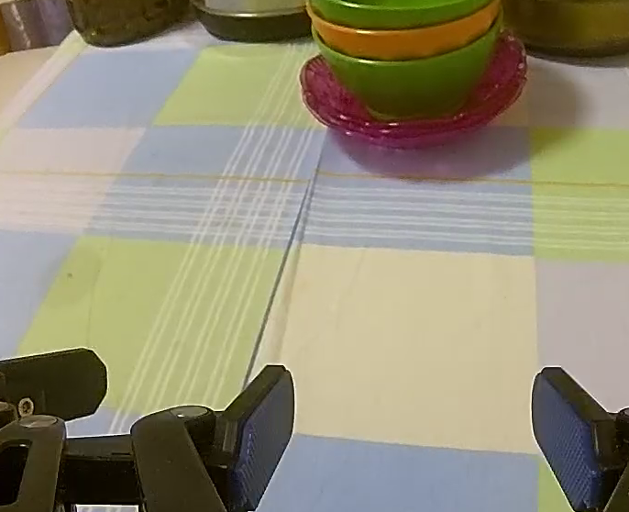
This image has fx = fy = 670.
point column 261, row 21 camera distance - 27.9 in
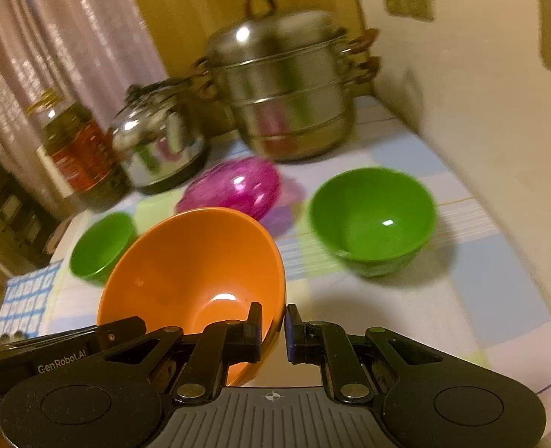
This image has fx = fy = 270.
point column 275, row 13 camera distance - 15.2 in
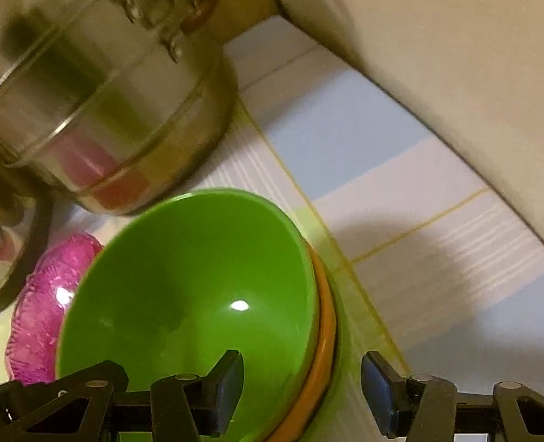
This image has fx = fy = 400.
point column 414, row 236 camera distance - 10.8 in
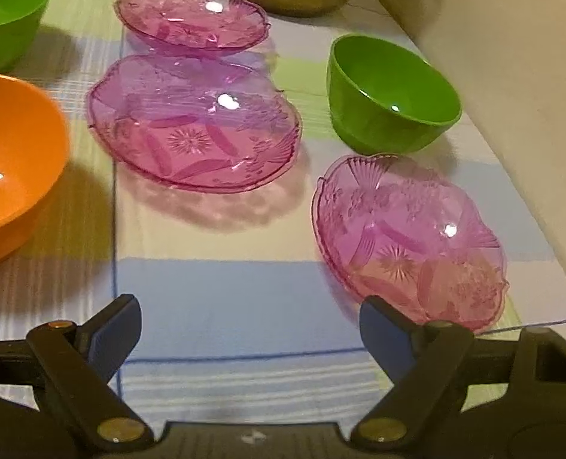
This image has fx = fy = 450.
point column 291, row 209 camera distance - 15.0 in
